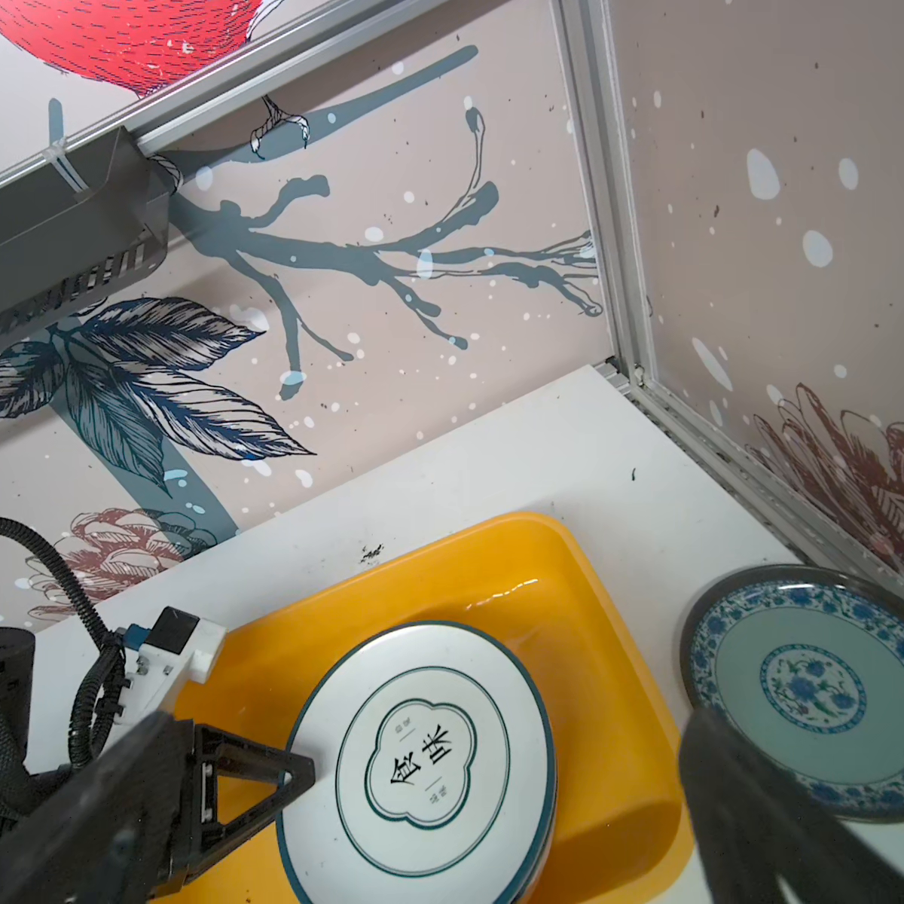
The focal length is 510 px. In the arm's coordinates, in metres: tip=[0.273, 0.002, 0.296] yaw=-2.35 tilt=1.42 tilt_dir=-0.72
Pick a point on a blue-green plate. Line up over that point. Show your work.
Blue-green plate: at (838, 694)
Spot straight below the gripper: below the picture
Gap right in the picture ≈ 0.160 m
Gap up in the picture ≈ 0.126 m
Picture right, in the arm's axes = (cos(yaw), sin(yaw)) = (cos(-2.35), sin(-2.35)) = (-0.703, -0.711)
Picture up, in the arm's axes = (-sin(yaw), cos(yaw)) = (0.711, -0.703)
Move = gap right * picture right + gap up * picture up = 0.160 * (-0.703, -0.711) + 0.126 * (0.711, -0.703) = (-0.023, -0.202) m
New position = tip + move = (0.273, 0.002) + (-0.023, -0.202) = (0.250, -0.200) m
Distance to move = sqrt((-0.023)^2 + (-0.202)^2) = 0.203 m
Lined up before moving (within 0.02 m)? 0.203 >= 0.02, so no
